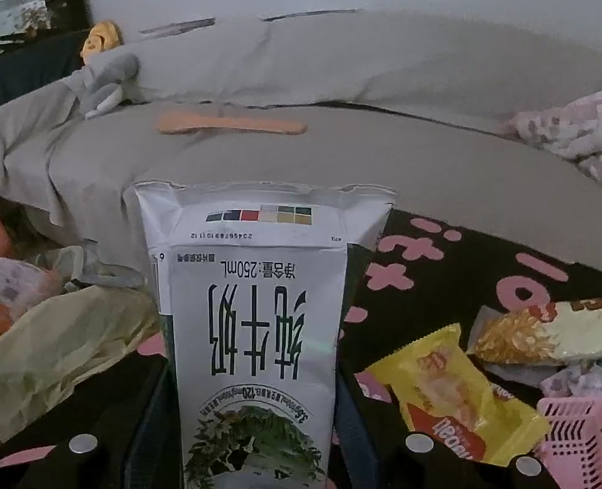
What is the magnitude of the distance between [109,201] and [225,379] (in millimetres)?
846

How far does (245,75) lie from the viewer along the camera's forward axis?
1.186 meters

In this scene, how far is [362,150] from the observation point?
734mm

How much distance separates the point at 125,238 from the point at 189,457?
0.854 m

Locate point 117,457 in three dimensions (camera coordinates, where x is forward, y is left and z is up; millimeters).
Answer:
(67, 39, -46)

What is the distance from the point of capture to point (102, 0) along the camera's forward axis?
1.626 meters

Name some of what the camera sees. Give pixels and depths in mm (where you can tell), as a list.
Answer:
- yellow wrapper [448, 404]: 217 mm
- grey sofa [312, 155]: 739 mm
- milk carton [256, 354]: 105 mm
- pale yellow plastic bag [63, 348]: 297 mm
- pink basket [585, 447]

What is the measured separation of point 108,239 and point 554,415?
3.239ft

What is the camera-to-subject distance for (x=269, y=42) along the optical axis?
109.3 centimetres

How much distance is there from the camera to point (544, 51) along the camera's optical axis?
0.700 meters

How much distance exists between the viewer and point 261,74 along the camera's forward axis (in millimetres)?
1150

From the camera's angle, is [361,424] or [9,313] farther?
[9,313]

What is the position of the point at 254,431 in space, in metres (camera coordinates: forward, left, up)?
(0.102, 0.012, -0.054)

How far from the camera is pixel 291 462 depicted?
10.1 centimetres

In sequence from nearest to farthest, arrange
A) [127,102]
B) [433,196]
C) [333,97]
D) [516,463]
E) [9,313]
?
[516,463] → [9,313] → [433,196] → [333,97] → [127,102]

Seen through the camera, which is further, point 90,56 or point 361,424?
point 90,56

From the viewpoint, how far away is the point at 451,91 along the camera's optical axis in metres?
0.868

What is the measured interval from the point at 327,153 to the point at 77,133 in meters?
0.966
